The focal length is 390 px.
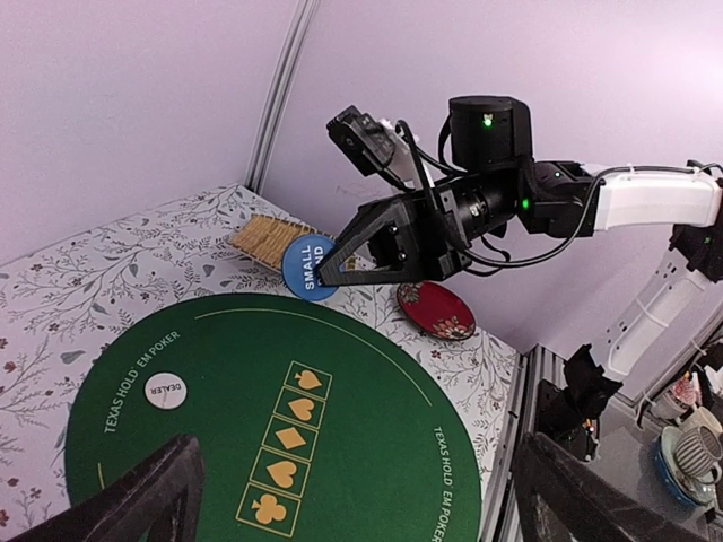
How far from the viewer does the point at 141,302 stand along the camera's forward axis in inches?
18.16

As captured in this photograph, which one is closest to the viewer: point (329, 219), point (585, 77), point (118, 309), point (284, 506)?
point (284, 506)

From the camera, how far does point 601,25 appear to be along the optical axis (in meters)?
0.466

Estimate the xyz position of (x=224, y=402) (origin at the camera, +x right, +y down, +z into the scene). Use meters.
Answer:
(-0.150, 0.153, 0.394)

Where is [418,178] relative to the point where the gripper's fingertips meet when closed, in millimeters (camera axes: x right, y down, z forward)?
(47, -120, 203)

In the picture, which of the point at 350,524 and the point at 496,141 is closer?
the point at 496,141

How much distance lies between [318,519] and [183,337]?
10.67 inches

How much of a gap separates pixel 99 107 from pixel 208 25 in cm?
22.6

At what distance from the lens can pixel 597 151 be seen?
21.82 inches

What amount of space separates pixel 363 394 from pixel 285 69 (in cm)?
65.5

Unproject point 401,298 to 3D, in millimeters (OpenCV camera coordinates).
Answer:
(75, 58, 665)

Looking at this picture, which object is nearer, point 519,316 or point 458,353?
point 458,353

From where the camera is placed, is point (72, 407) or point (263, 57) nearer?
point (72, 407)

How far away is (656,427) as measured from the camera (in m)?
0.622

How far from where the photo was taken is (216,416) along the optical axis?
37.7cm

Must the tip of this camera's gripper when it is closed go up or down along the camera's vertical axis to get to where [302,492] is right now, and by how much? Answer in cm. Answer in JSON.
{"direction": "down", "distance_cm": 17.8}

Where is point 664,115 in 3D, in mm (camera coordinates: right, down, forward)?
(516, -252, 472)

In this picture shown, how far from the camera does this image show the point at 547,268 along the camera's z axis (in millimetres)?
672

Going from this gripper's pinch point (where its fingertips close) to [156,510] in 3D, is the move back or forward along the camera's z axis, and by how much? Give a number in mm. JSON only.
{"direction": "back", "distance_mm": 27}

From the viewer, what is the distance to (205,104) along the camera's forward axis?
2.041ft

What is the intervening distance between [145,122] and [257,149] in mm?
329

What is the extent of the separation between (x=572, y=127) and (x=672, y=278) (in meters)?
0.314

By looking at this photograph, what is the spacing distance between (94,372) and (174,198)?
0.422 m

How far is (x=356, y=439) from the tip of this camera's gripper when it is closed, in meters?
0.356

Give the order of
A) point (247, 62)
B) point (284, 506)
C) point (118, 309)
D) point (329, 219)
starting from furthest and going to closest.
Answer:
point (329, 219)
point (247, 62)
point (118, 309)
point (284, 506)

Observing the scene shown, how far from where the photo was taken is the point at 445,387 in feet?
1.781

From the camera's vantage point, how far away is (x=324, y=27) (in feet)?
2.236
